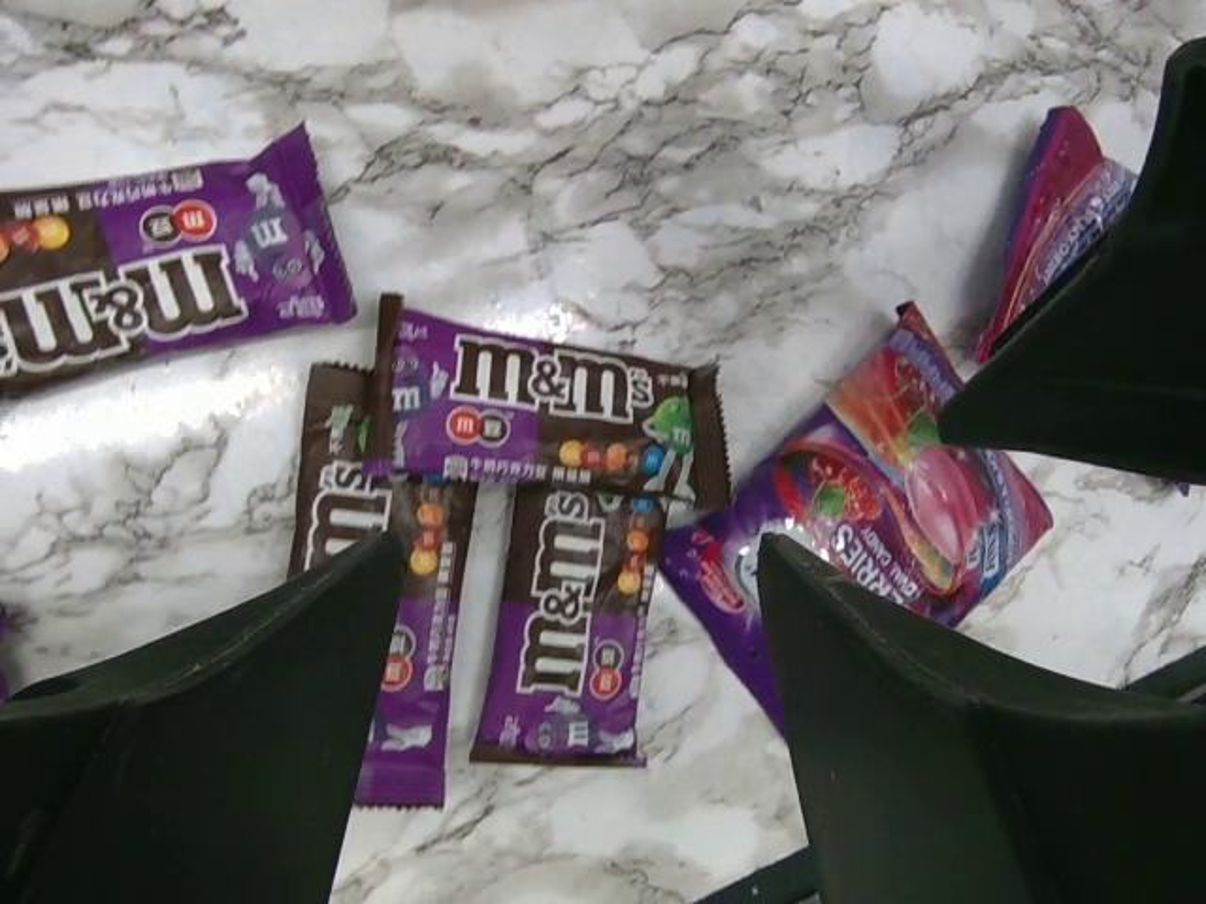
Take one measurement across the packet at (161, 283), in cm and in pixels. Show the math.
Physical span ≈ 5.3 cm
Opposite edges: (137, 175), (177, 349)
Span in pixels = √((177 − 137)² + (349 − 175)²) = 179 px
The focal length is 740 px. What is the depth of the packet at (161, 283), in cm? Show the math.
Distance from the camera = focal length × physical span ÷ span in pixels = 740 × 5.3 ÷ 179 = 21.9 cm
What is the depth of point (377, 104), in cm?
25.3
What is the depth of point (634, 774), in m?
0.290
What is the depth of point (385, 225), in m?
0.254
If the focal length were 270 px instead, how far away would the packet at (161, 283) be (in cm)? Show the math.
Distance from the camera = focal length × physical span ÷ span in pixels = 270 × 5.3 ÷ 179 = 8.0 cm
